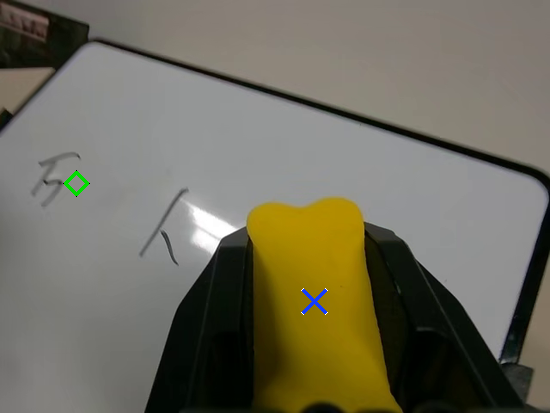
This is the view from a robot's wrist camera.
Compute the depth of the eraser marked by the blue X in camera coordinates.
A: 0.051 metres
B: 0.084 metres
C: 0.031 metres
B
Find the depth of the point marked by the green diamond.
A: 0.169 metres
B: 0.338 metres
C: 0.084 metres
A
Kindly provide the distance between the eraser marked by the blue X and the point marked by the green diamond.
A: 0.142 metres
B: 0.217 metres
A
